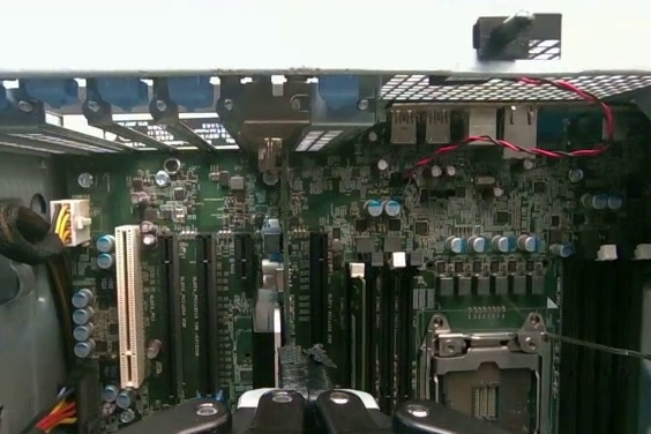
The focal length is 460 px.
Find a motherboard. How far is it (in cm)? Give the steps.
Pixel: (409, 278)
Edges: (73, 270), (561, 276)
Size in the image = √((561 − 73)² + (276 − 270)²) = 488 px
Physical size ≈ 27.3 cm
Distance = focal length × physical size ÷ size in the image = 460 × 27.3 ÷ 488 = 25.7 cm
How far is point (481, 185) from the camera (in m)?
0.251
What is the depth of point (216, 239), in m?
0.250
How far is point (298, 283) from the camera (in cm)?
25.1
